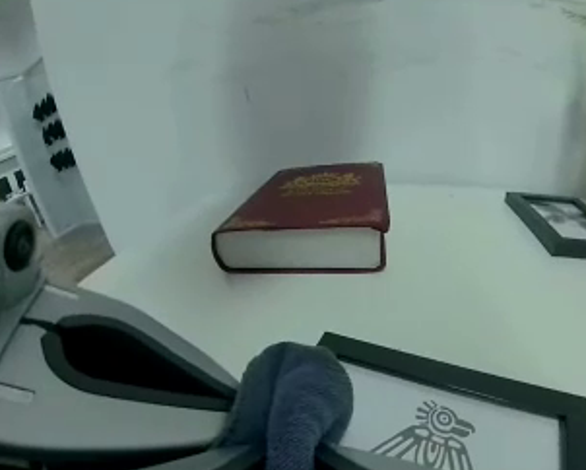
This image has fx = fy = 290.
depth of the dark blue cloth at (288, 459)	7.8 cm
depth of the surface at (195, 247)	35.8 cm
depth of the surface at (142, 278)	30.6 cm
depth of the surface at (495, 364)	13.9 cm
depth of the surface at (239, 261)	27.7 cm
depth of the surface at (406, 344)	16.7 cm
